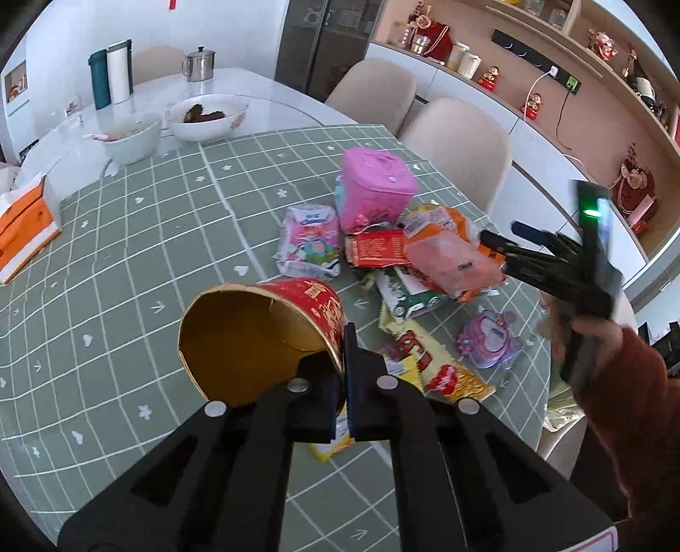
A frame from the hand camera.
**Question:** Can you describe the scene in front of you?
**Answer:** A dining table is partly covered by a green cloth with a white grid pattern, and a pile of colourful packets and a pink container sit on it. Bowls and a metal pot stand at the far end, with pale chairs along the side and shelves of ornaments behind. On the right, a person's hand is holding a black gripper device.

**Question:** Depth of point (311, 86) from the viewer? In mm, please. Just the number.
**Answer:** 1402

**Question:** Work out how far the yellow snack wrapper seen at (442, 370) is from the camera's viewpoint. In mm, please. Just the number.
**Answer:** 221

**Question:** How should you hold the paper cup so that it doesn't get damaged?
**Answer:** Grip it gently, because squeezing too hard could crush its paper wall.

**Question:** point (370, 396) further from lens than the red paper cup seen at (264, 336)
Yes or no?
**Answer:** no

